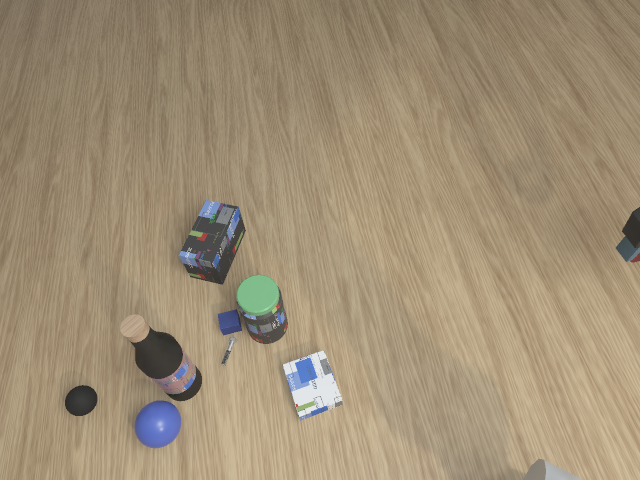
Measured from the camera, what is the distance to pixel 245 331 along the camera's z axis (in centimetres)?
84.3

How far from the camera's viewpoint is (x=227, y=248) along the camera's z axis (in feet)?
2.882

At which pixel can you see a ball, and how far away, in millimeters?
(158, 424), 703 millimeters

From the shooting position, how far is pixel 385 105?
44.48 inches

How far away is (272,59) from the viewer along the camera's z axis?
1236 millimetres

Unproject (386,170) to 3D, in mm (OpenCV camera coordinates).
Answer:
(138, -144, 1025)

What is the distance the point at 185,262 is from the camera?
85.6 cm

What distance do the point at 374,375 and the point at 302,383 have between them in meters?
0.119

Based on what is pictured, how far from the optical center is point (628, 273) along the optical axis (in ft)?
2.866

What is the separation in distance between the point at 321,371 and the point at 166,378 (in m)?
0.231

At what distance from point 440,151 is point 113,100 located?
2.529 ft

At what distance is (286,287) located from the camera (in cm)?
88.6

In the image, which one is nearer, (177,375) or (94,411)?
(177,375)

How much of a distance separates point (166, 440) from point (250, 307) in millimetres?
223

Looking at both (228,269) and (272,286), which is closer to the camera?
(272,286)

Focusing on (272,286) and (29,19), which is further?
(29,19)

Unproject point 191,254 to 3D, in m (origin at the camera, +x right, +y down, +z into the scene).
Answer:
(-0.218, 0.025, 0.838)

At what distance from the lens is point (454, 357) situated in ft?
2.638
